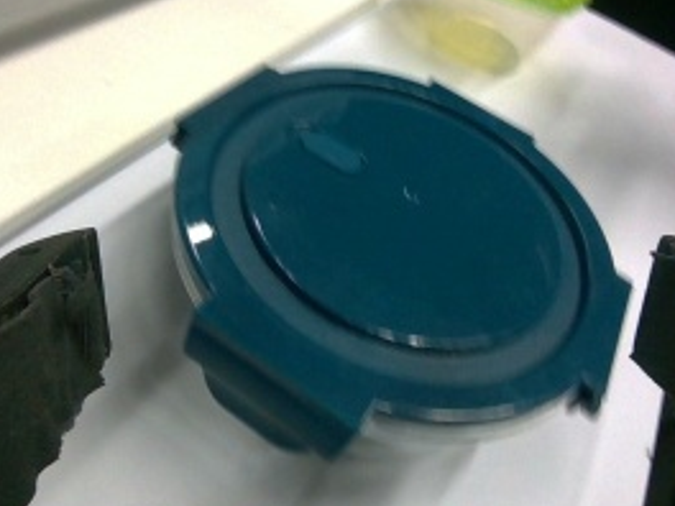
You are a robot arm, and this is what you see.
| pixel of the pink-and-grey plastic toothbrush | Pink-and-grey plastic toothbrush not visible. |
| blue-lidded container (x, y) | (392, 246) |
